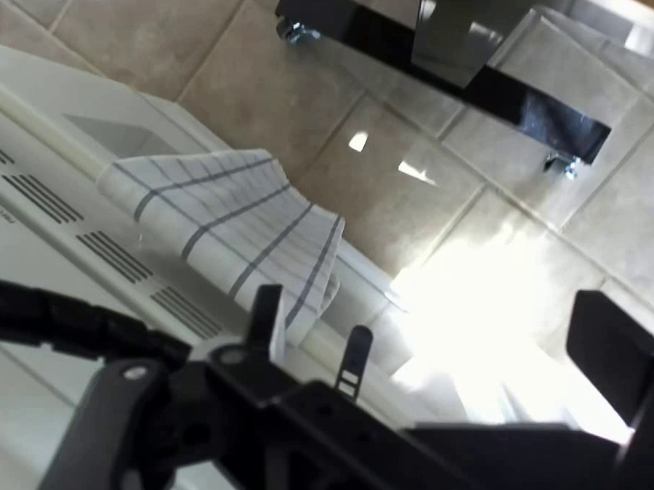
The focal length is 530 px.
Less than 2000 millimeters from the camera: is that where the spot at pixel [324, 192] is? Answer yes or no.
yes
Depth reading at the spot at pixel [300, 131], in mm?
875 millimeters
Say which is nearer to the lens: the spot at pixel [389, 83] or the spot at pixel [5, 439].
the spot at pixel [5, 439]
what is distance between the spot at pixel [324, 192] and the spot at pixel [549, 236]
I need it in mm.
372 millimeters
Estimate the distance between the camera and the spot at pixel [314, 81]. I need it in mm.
866 millimeters
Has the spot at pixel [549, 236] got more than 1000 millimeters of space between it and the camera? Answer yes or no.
no
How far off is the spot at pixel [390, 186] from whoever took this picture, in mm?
868 millimeters
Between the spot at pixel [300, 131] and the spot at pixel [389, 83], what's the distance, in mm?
161 millimeters
